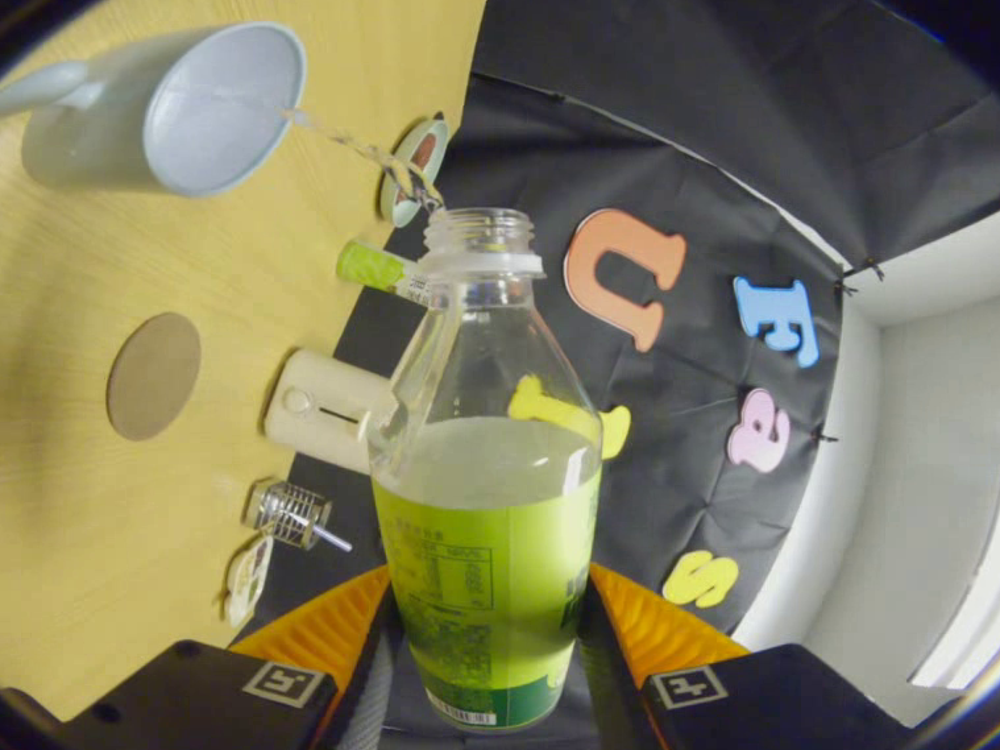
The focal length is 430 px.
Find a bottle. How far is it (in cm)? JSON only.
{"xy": [488, 477], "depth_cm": 8.9}
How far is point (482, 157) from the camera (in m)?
0.784
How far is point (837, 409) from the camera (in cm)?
117.3
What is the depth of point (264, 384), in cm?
54.7
